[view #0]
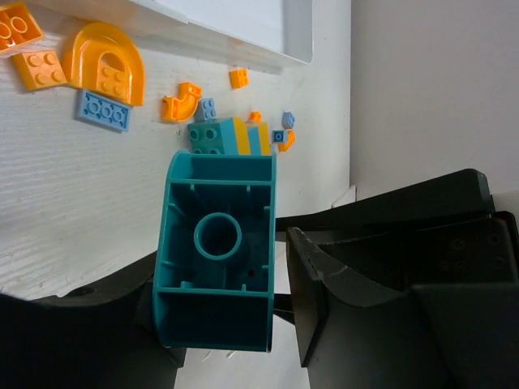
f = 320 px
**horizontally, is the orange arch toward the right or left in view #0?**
left

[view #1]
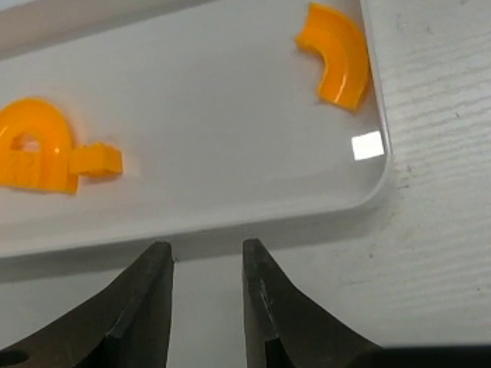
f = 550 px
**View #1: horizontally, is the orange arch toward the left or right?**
left

